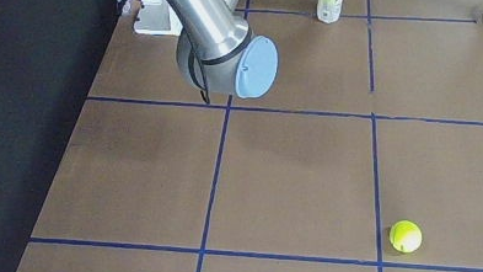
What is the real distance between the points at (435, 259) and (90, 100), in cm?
98.6
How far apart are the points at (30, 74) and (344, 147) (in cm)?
81.5
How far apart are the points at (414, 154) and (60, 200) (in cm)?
88.2
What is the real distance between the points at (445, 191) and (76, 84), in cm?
110.7
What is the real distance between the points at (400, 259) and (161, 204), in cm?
56.7
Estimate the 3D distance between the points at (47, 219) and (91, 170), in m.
0.149
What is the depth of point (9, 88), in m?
1.054
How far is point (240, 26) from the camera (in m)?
0.818
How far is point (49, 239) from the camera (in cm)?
103.7
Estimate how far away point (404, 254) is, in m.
1.013
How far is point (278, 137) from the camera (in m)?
1.192
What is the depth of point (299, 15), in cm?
146.8
